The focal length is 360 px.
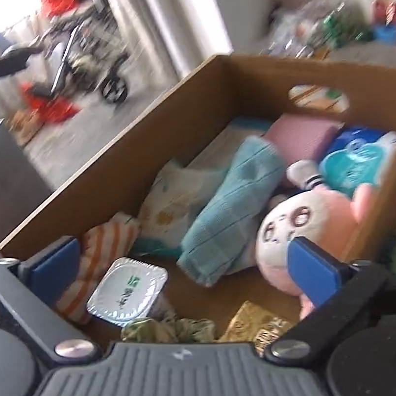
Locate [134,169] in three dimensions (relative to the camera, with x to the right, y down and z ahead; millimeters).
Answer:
(-78, -36, 450)

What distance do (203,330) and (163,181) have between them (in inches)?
7.97

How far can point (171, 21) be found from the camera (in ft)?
5.314

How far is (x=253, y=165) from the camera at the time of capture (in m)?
0.391

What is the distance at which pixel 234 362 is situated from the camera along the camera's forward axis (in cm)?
5.7

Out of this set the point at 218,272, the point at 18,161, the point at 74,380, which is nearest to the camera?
the point at 74,380

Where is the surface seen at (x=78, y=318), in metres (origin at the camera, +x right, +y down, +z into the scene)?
(-0.123, 0.128, 0.353)

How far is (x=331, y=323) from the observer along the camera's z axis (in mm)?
68

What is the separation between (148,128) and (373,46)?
157.9cm

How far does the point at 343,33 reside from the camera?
1601 mm

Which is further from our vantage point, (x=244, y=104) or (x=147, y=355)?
(x=244, y=104)

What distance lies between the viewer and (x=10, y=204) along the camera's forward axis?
51.70 inches

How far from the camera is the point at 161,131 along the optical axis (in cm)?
46.8

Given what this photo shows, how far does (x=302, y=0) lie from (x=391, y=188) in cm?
192.9

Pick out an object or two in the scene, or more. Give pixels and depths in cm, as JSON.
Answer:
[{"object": "white sealed cup", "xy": [129, 291], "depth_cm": 31.6}, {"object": "teal checked cloth", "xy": [234, 200], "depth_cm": 36.0}, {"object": "orange striped sock", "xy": [109, 239], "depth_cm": 38.4}, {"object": "pink plush toy", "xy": [305, 224], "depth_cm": 27.8}]

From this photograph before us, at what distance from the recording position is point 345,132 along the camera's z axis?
0.426 m

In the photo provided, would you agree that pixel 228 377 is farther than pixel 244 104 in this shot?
No

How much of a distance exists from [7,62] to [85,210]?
6.979ft
